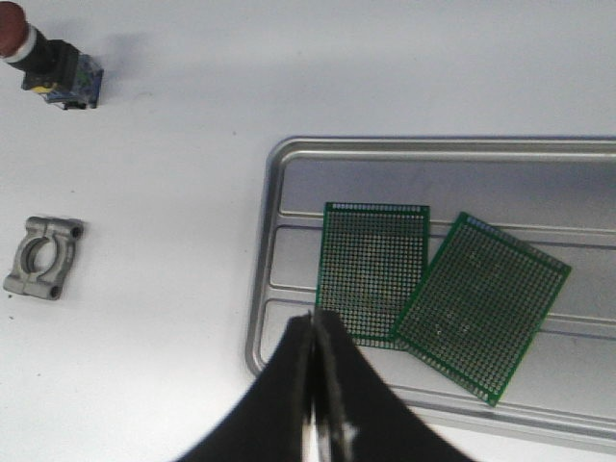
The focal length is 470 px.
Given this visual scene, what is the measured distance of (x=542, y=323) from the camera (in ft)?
0.78

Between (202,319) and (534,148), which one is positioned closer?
(534,148)

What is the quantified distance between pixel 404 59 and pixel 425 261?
12.9cm

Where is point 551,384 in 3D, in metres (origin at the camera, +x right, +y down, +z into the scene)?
(0.118, 0.079, 0.229)

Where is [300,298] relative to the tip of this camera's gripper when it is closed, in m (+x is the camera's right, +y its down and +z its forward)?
(-0.005, 0.013, 0.155)

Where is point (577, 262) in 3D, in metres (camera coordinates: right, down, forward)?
(0.137, 0.021, 0.240)

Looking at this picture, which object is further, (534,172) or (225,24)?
(225,24)

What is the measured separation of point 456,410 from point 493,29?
21.8 centimetres

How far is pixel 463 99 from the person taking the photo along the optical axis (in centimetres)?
28.1

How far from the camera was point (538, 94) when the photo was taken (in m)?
0.27

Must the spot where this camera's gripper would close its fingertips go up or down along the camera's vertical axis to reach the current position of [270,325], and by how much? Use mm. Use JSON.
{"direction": "down", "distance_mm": 29}

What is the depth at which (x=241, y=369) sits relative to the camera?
10.69 inches

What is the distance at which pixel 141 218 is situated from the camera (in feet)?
1.04

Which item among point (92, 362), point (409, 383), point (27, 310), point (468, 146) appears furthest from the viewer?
point (27, 310)

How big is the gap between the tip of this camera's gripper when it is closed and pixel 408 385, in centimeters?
14.7

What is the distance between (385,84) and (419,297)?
0.13 meters

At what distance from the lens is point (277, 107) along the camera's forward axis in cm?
31.2

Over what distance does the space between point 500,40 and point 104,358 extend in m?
0.31

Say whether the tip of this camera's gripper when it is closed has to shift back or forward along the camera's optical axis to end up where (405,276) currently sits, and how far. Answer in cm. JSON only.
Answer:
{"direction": "forward", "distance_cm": 14.3}

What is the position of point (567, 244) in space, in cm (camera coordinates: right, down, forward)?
(13.4, 1.3, 24.4)

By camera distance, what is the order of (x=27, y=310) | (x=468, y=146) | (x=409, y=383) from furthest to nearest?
(x=27, y=310) → (x=468, y=146) → (x=409, y=383)

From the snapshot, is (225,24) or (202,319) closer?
(202,319)

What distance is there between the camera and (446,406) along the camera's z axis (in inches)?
9.36

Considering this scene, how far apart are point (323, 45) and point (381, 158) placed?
0.302ft

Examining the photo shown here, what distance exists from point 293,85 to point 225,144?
60 millimetres

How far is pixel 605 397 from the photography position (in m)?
0.22

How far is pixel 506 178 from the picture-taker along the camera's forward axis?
0.853 feet
